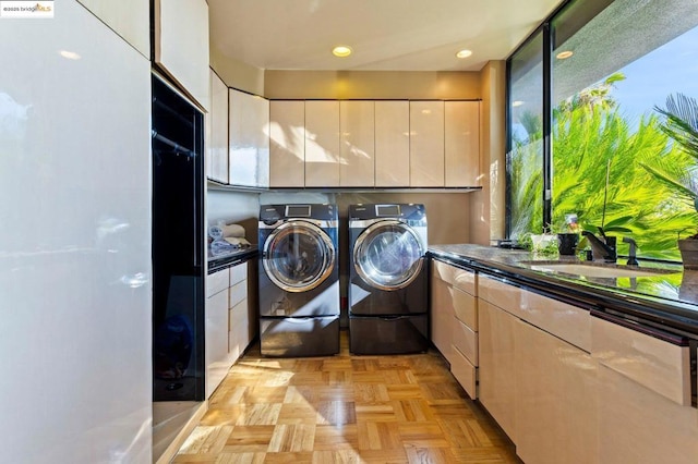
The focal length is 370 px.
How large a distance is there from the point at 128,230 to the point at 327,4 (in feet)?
6.12

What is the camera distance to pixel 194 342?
75.4 inches

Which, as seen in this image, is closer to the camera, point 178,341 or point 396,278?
point 178,341

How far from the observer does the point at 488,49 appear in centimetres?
288

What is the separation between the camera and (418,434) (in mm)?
1813

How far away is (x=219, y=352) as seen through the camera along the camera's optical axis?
226cm

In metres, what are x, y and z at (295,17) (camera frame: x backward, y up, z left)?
(-2.40, 1.40, 0.35)

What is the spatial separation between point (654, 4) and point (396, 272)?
212cm

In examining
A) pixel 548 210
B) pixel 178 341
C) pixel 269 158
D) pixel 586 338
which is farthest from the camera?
pixel 269 158

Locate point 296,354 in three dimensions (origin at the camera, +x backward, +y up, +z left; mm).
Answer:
(-2857, -959, 413)

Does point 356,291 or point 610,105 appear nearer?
point 610,105

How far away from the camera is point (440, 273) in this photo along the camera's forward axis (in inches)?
104

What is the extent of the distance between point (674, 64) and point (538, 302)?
1.23m

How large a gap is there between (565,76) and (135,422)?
2934 millimetres

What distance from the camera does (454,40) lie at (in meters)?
2.72

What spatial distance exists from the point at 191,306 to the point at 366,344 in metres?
1.47

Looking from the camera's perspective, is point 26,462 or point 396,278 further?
point 396,278

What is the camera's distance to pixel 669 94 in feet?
5.16

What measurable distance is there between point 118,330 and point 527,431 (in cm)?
150

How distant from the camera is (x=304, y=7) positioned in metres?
2.28

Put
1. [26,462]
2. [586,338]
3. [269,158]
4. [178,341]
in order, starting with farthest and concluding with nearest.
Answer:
[269,158], [178,341], [586,338], [26,462]

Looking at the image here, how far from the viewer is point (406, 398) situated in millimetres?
2189

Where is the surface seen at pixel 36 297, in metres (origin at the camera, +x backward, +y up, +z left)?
(-0.80, -0.14, 0.68)
